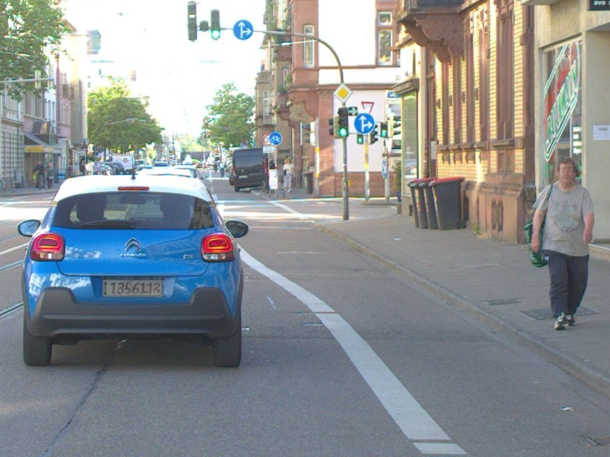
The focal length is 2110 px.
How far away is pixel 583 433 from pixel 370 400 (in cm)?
189

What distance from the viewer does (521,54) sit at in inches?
1518

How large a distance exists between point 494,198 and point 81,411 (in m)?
29.5

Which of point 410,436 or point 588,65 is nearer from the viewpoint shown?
point 410,436

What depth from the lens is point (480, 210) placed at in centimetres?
4422

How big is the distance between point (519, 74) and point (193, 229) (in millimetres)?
23526

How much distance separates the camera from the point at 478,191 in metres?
44.2

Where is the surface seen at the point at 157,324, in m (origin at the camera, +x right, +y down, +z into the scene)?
(-1.07, 0.70, 15.38)

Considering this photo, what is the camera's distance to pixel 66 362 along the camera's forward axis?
52.8ft

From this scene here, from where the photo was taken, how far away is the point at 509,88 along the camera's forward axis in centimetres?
3964

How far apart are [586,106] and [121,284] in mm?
17979

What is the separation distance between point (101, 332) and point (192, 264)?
32.9 inches

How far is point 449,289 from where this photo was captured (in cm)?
2649

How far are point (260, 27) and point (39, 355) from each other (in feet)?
142

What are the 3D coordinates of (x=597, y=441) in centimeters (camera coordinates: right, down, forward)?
(172, 124, 1246)

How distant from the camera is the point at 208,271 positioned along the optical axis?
50.8 ft

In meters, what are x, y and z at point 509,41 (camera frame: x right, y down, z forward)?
(3.83, -3.47, 39.62)

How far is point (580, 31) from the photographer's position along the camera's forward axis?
32.6 m

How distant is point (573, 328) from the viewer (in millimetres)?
19066
